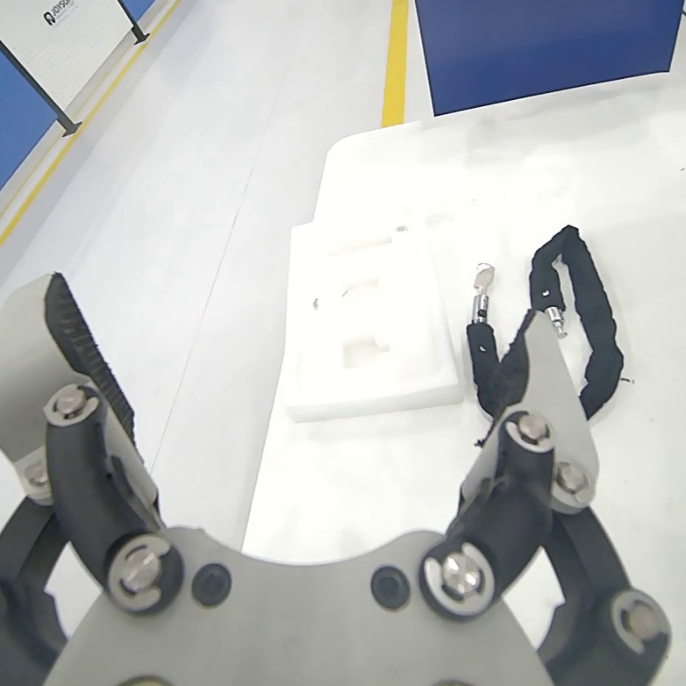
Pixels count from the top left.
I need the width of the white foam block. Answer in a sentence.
Side to side, the width of the white foam block is about 19.9 cm.

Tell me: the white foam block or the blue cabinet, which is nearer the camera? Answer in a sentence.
From the camera's viewpoint, the closer of the white foam block and the blue cabinet is the white foam block.

